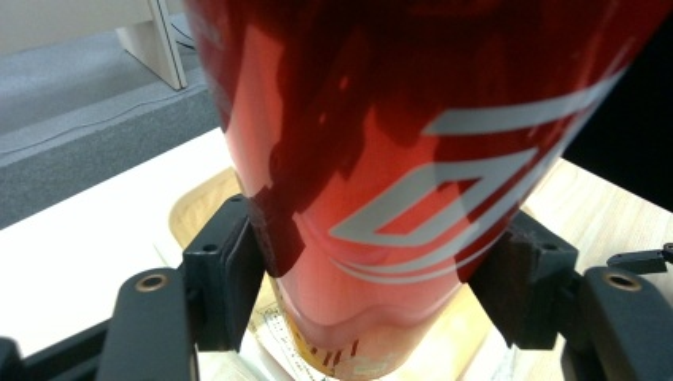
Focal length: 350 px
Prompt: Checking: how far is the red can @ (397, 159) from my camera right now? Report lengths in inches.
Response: 1.8 in

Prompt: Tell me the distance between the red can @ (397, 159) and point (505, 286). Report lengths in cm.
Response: 5.3 cm

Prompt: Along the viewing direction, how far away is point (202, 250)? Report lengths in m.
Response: 0.071 m

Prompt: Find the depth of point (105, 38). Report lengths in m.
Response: 1.841 m

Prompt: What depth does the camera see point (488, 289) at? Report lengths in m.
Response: 0.086 m

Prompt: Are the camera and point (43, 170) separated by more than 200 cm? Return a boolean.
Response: false

